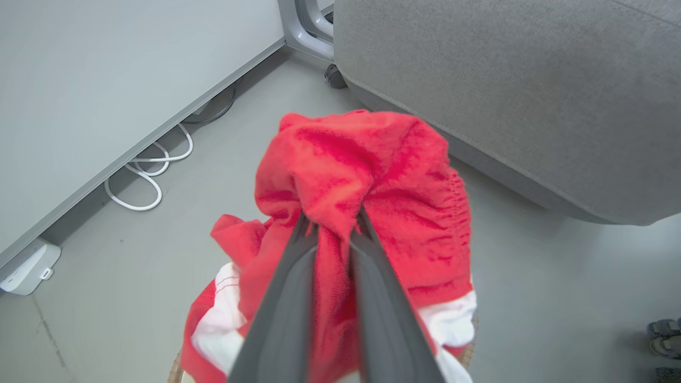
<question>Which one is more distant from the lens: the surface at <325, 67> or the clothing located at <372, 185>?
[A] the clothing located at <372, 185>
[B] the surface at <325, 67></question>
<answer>B</answer>
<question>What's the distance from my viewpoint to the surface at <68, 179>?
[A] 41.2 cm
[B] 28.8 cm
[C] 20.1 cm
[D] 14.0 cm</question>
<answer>A</answer>
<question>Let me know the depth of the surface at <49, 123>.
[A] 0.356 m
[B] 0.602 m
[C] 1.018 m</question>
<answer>A</answer>
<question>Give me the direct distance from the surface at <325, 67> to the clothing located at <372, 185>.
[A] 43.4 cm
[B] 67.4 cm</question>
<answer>B</answer>
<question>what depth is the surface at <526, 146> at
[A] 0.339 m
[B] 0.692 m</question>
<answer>A</answer>
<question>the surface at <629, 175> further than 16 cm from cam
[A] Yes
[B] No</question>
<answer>A</answer>
